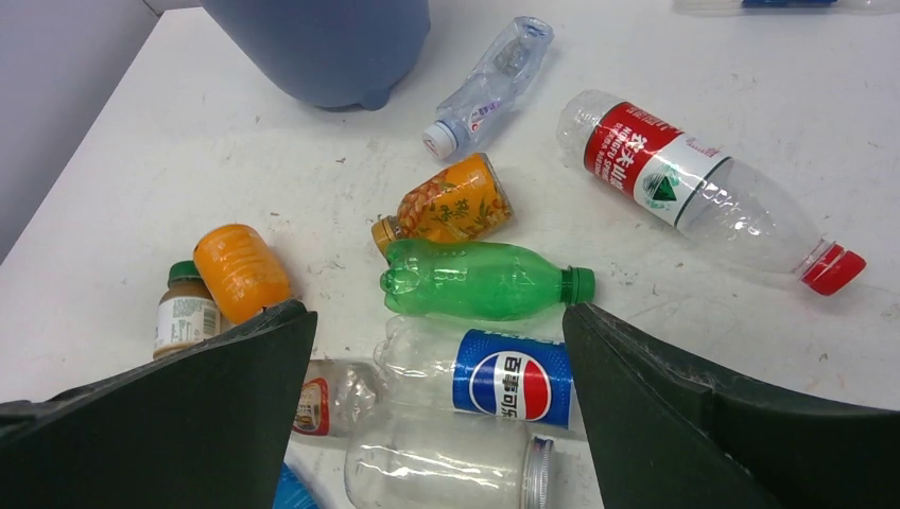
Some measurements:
What would the coordinates of the red label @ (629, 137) be in the camera's reference frame (x right, y down, z forward), in m?
=> 0.136, -0.087, 0.340
